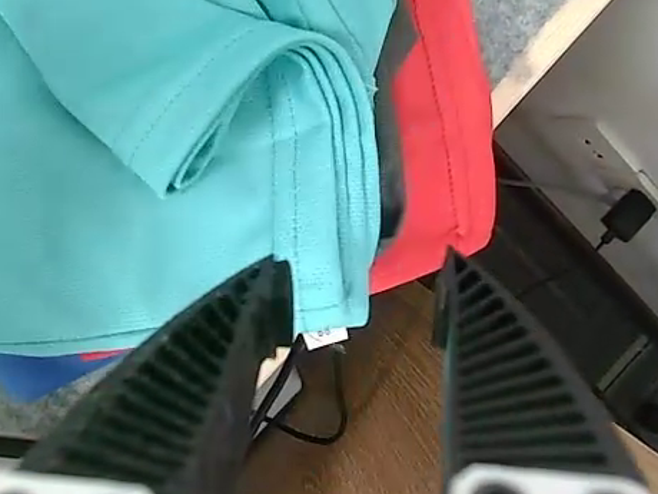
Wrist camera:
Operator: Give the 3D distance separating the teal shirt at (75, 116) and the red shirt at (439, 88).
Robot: Around 120 millimetres.
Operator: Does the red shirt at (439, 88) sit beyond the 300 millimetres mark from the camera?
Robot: No.
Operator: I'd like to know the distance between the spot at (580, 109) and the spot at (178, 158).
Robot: Around 670 millimetres.
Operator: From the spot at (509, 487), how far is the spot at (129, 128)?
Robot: Around 147 millimetres.
